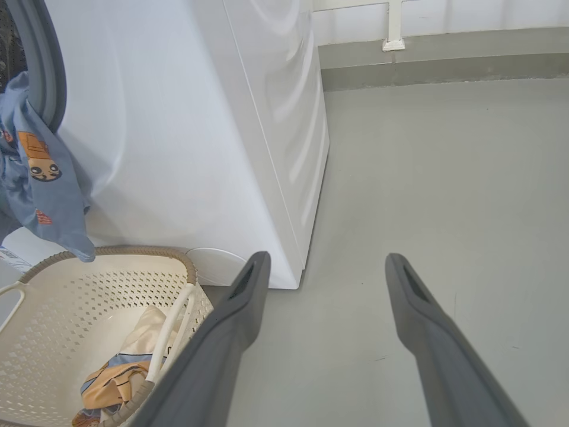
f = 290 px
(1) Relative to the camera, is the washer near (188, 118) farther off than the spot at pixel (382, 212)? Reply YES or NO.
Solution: NO
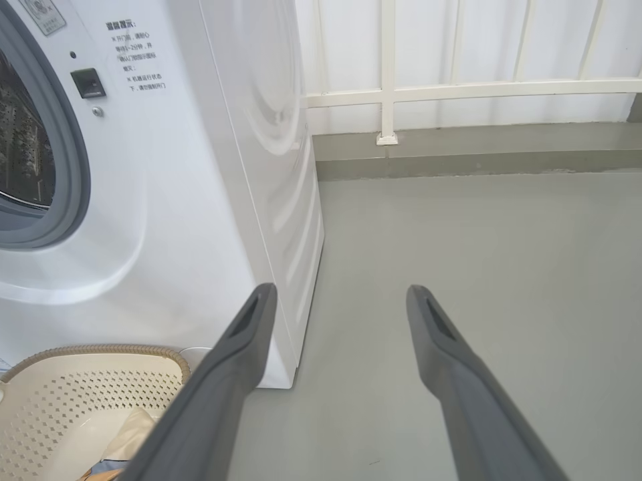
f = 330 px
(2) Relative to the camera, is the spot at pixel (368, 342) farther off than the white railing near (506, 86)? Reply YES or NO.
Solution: NO
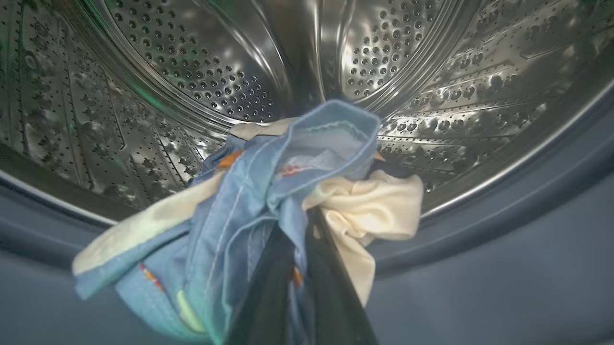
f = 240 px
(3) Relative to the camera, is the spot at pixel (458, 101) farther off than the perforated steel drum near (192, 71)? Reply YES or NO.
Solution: NO
